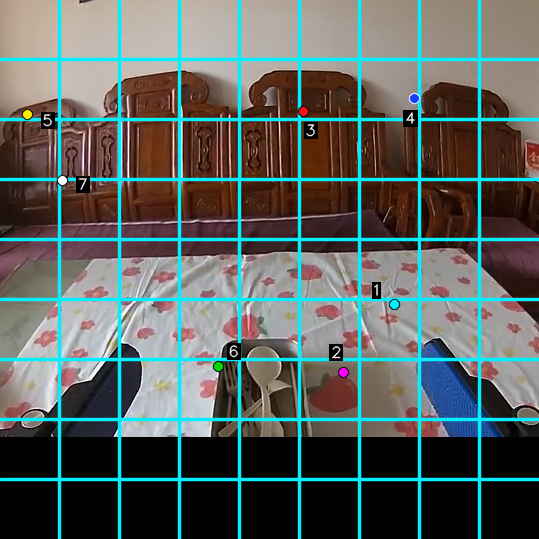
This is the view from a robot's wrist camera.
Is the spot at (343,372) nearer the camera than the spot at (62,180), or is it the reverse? spot at (343,372)
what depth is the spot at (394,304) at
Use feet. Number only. 2.2
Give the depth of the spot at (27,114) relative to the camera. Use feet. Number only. 4.8
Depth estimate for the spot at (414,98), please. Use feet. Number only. 4.9
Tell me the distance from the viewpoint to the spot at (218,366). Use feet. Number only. 1.7
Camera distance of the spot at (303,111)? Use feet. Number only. 4.9
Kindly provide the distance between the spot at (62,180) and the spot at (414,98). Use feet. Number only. 5.8
